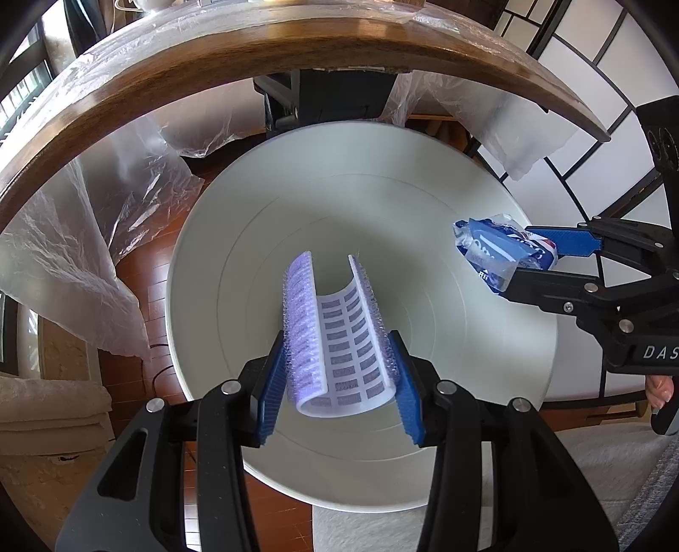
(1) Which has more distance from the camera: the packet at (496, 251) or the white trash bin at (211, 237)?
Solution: The white trash bin
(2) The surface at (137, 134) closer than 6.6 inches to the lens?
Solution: No
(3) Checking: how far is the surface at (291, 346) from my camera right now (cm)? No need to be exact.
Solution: 10 centimeters
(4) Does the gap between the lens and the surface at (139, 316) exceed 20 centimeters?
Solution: Yes
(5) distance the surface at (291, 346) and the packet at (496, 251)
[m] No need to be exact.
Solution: 0.11 meters
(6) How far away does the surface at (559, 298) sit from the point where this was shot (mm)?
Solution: 86 millimeters
